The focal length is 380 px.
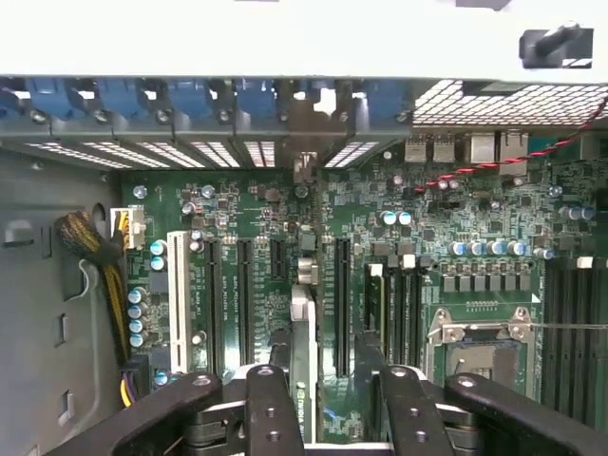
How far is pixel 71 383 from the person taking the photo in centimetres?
18.6

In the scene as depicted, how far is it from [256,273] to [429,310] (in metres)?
0.12

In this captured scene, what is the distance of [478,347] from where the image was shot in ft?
0.82

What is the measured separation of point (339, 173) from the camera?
0.24 metres

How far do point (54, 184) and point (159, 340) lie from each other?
0.374 ft

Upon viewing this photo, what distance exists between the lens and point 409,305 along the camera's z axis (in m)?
0.24

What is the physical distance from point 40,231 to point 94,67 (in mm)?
109

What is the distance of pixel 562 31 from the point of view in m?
0.09

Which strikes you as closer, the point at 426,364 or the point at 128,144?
the point at 128,144

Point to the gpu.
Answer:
[303,346]

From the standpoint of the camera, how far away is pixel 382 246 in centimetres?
23.8

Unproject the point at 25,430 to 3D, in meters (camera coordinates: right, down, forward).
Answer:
(-0.114, 0.081, 0.151)

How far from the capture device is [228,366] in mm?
239

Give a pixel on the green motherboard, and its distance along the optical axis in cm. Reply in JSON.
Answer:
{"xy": [456, 214], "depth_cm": 24.6}

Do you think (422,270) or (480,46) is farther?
(422,270)

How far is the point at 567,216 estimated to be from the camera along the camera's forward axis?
24.9 centimetres

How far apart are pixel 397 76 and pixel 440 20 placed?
1.7cm

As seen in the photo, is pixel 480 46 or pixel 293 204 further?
pixel 293 204

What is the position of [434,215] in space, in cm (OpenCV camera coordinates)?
(8.6, -1.1, 24.4)
